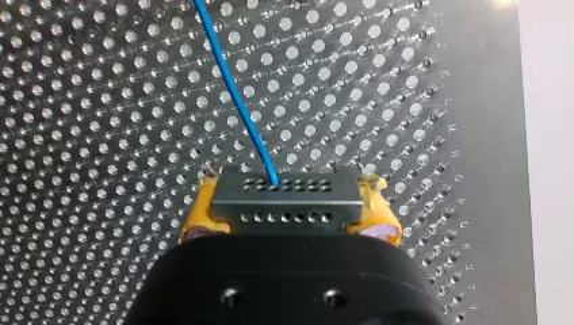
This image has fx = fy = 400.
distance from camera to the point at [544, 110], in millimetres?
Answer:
About 300 millimetres.
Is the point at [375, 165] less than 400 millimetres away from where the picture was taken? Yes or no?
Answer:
Yes
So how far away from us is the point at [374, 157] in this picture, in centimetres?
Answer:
It's roughly 31.9 centimetres from the lens.
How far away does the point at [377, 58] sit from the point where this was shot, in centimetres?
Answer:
It's 29.3 centimetres away.
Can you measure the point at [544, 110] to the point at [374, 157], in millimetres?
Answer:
roughly 128 millimetres
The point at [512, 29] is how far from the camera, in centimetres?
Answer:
That's 27.2 centimetres.
